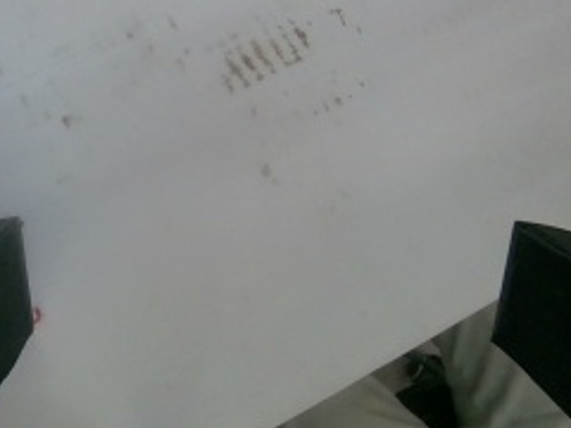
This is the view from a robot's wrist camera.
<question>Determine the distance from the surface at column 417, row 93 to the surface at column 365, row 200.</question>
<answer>Approximately 9.0 centimeters.</answer>
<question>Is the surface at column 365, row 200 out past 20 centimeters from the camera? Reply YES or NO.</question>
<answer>YES.</answer>
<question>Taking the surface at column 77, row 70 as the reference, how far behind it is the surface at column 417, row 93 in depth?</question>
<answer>Approximately 5.4 centimeters.</answer>
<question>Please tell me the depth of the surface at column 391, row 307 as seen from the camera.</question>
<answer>Approximately 38.6 centimeters.</answer>
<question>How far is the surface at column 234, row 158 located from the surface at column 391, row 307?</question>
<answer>Approximately 15.6 centimeters.</answer>
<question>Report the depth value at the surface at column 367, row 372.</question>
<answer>Approximately 38.1 centimeters.</answer>
